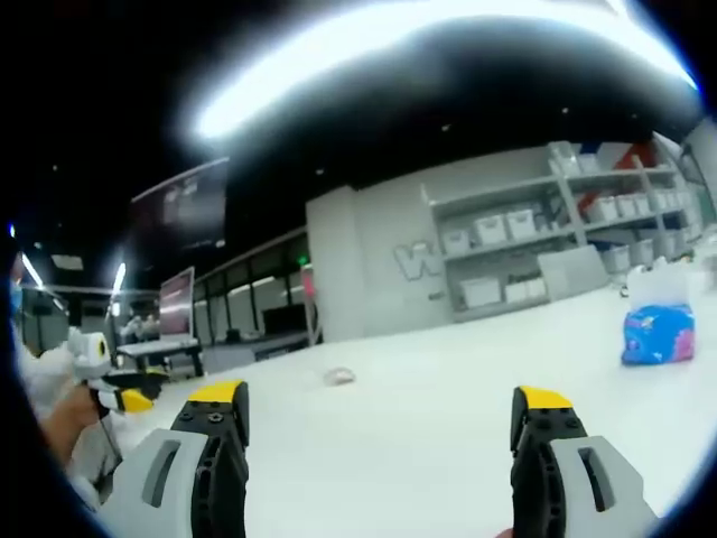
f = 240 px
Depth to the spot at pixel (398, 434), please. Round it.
Roughly 23 cm.
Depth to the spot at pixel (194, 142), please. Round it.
Roughly 176 cm.
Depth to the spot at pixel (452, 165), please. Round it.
Roughly 310 cm.
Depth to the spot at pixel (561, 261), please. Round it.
Roughly 108 cm.
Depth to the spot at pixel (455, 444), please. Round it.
Roughly 18 cm.
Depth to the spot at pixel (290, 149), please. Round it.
Roughly 270 cm.
